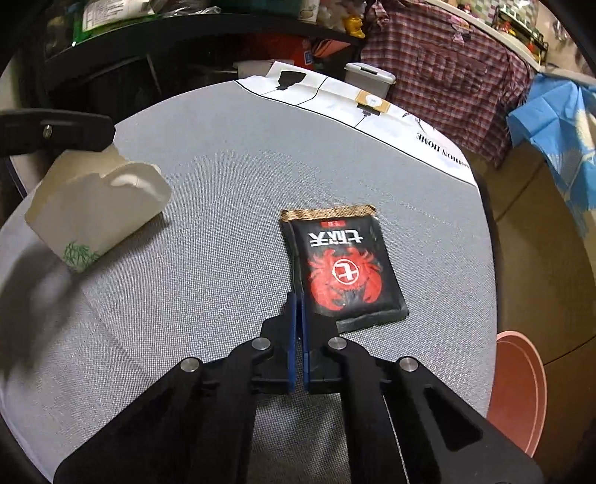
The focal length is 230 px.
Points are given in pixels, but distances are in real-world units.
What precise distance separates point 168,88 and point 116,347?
0.534 m

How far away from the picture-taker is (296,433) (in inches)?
3.35

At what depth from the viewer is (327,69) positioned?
2.668ft

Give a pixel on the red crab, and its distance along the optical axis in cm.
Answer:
(345, 266), 14.4 cm

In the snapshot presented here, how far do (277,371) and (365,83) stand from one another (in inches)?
37.21

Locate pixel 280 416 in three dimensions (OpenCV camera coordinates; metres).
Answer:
(-0.009, 0.086, 0.090)

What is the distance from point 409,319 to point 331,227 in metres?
0.084

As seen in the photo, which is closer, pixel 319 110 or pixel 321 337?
pixel 321 337

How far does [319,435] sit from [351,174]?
0.700 ft

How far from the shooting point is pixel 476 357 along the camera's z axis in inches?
4.36

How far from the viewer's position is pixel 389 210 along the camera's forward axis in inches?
7.50

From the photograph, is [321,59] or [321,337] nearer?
[321,337]

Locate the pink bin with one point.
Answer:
(518, 391)

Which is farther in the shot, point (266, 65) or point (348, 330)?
point (266, 65)

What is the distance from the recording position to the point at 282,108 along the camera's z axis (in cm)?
29.3

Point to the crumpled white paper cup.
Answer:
(92, 209)

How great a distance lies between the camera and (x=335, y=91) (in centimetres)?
33.4

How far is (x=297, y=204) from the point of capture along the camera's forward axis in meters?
0.177

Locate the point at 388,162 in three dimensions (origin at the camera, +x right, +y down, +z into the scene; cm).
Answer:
(10.7, -9.7, 24.3)

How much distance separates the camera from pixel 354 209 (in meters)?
0.180
